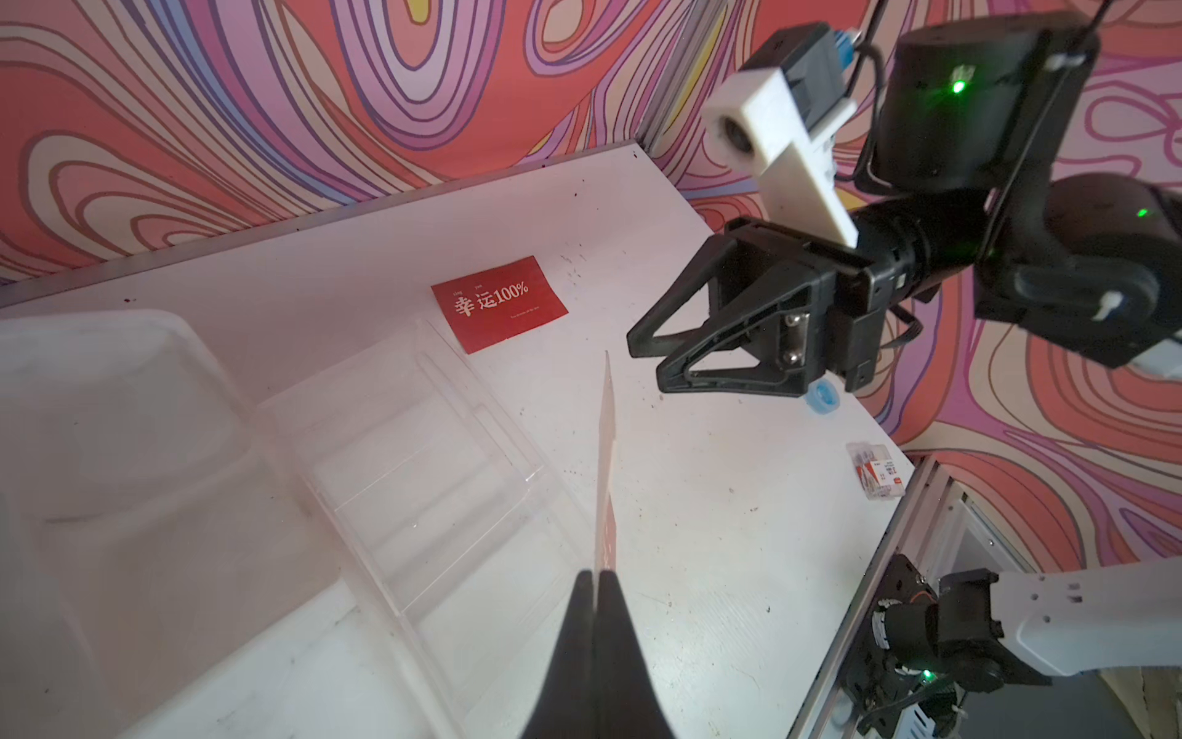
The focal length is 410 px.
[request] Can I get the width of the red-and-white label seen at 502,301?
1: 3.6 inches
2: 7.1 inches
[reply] 1
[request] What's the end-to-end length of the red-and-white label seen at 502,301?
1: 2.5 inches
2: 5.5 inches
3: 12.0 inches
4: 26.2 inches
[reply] 2
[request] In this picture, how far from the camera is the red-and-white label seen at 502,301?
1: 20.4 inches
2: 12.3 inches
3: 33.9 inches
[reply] 1
